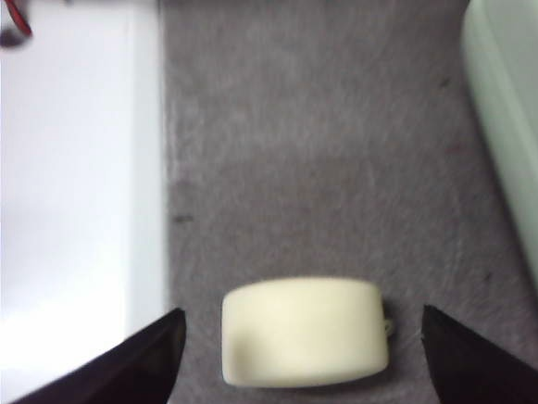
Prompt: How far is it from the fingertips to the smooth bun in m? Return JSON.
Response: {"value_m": 0.021}

